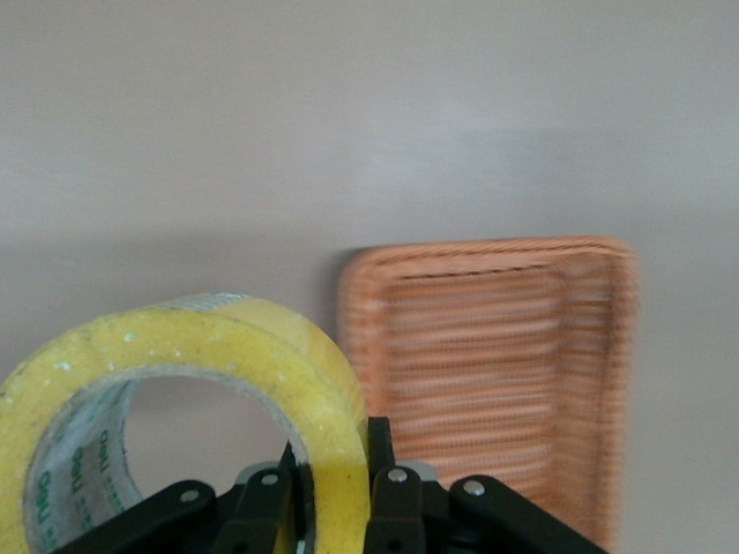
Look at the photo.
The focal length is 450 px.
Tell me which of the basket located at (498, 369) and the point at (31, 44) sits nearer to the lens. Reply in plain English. The point at (31, 44) is closer.
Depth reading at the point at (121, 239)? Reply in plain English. Around 34 cm.
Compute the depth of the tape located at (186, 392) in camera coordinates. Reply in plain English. Looks like 36 cm.
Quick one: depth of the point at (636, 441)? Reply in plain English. I'd say 44 cm.
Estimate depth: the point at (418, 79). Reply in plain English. The point at (418, 79) sits about 35 cm away.
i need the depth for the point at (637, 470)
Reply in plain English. The point at (637, 470) sits about 44 cm away.
